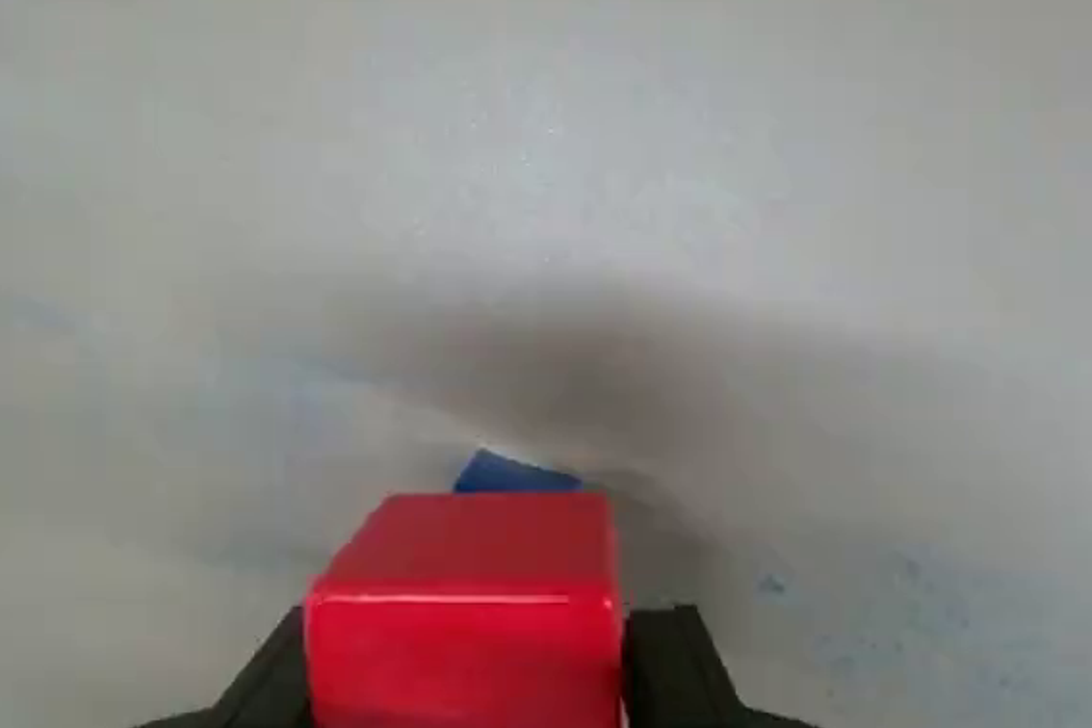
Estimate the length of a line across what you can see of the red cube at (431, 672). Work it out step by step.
True size: about 4.7 cm
Edge pixels: (309, 672), (619, 672)
Size in pixels = 619 - 309 = 310 px
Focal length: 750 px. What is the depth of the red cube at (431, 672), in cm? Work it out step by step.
Distance from the camera = focal length * true size / size in pixels = 750 * 4.7 / 310 = 11.4 cm
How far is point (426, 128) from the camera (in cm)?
20.4
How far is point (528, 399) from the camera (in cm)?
21.4
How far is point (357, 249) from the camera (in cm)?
21.0
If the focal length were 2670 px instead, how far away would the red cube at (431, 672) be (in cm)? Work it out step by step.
Distance from the camera = focal length * true size / size in pixels = 2670 * 4.7 / 310 = 40.5 cm
